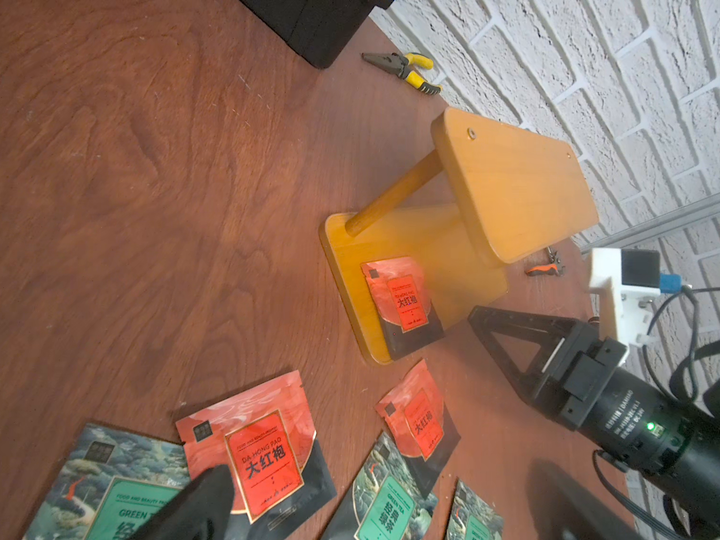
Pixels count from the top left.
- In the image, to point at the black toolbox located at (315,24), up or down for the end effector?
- Up.
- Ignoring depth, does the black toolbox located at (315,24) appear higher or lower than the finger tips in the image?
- Higher.
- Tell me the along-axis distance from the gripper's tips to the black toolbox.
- ~32.3 cm.
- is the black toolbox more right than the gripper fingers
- No.
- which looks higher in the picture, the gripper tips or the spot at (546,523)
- The gripper tips.
